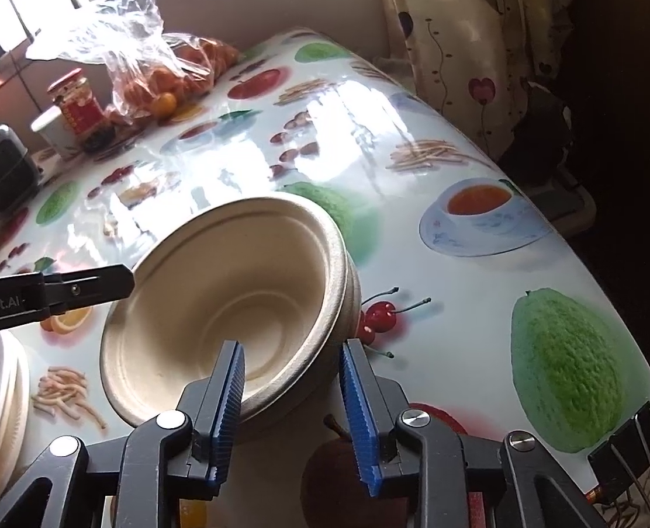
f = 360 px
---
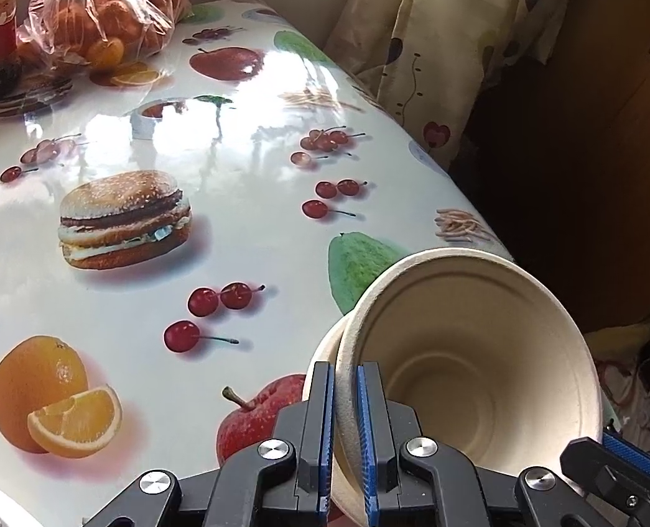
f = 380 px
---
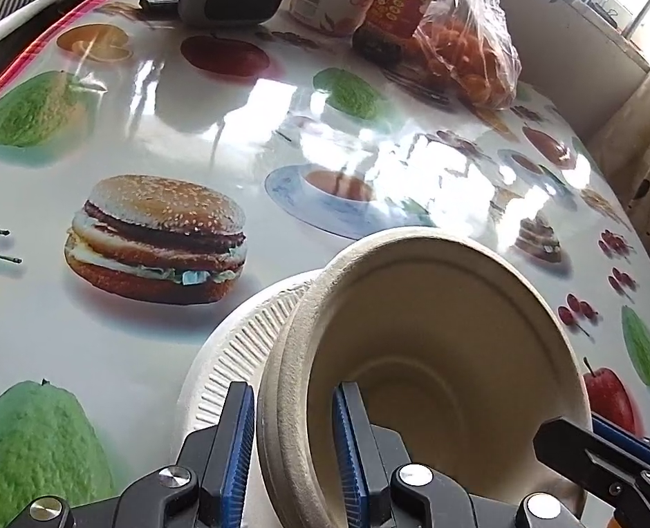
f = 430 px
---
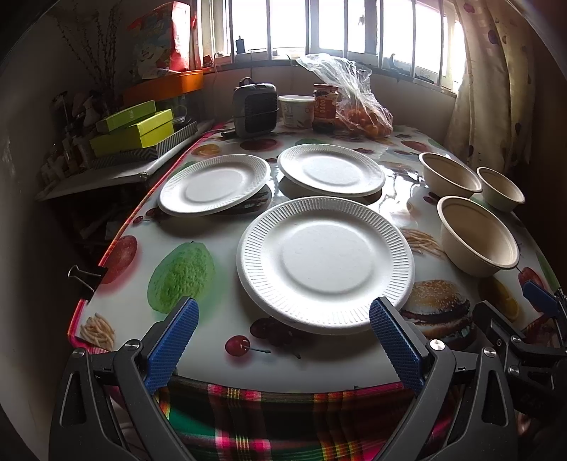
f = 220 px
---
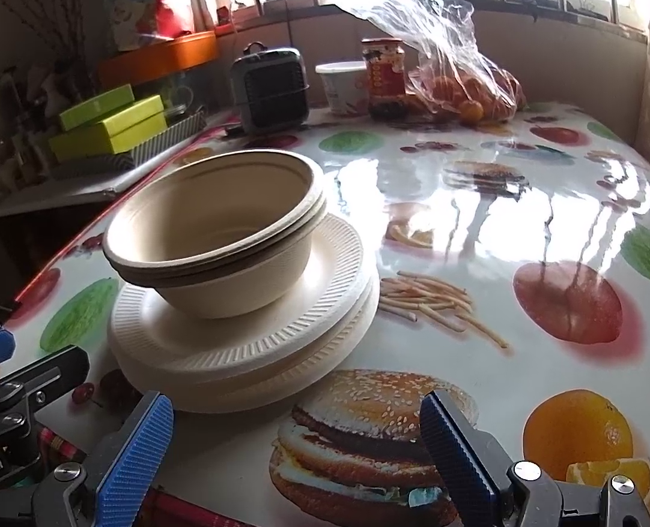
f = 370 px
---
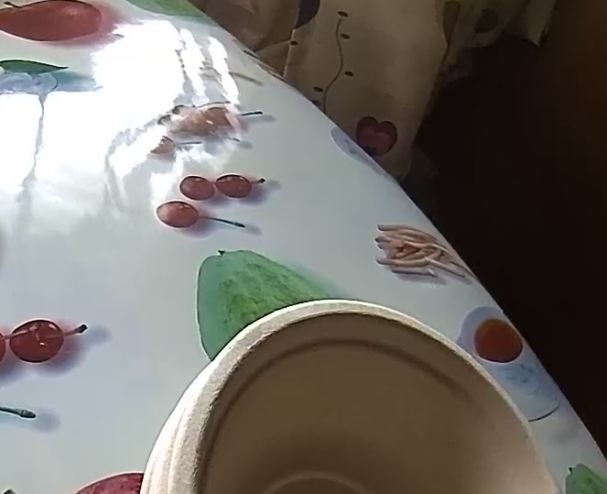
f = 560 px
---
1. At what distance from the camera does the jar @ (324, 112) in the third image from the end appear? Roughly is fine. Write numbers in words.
Nineteen inches.
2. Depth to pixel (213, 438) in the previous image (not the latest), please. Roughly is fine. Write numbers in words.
Six inches.
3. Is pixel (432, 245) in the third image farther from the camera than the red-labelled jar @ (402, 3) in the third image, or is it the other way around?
The red-labelled jar @ (402, 3) in the third image.
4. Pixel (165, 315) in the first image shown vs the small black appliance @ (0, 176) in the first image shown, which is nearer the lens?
Pixel (165, 315) in the first image shown.
